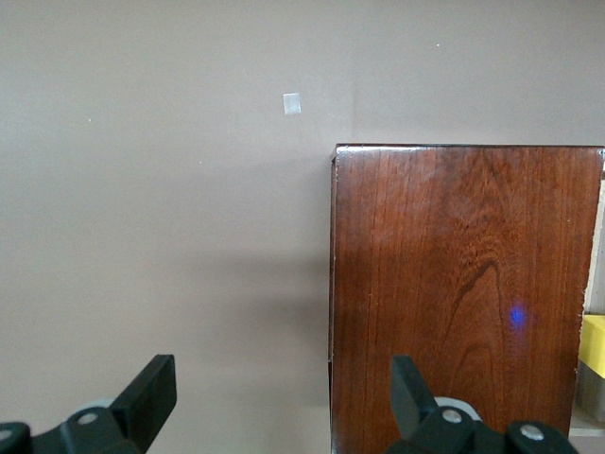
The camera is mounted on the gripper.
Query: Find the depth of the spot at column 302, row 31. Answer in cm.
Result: 53.4
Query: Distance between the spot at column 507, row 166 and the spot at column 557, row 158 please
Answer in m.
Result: 0.047
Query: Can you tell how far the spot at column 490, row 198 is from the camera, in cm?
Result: 35.5
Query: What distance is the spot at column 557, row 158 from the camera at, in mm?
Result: 348
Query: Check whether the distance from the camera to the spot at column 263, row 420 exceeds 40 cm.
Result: yes
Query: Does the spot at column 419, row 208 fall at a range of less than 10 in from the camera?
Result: no
